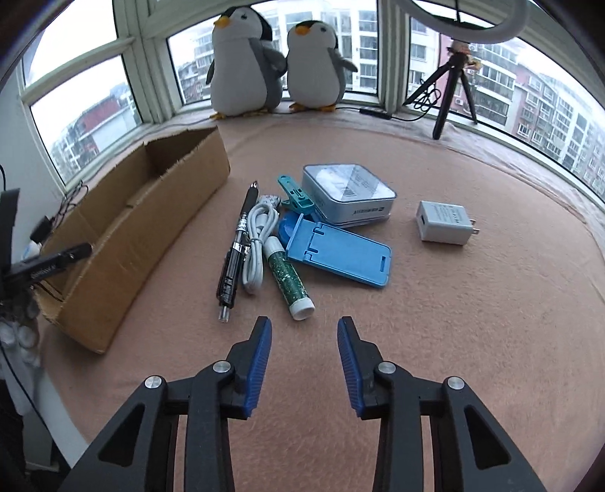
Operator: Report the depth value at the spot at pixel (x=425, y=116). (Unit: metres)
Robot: Estimated at 0.401 m.
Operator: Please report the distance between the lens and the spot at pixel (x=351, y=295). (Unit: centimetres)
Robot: Somewhere near 16.3 cm.
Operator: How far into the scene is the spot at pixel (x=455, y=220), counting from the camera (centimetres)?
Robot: It's about 17.0 cm away.
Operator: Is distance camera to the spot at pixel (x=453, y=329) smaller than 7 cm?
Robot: No.
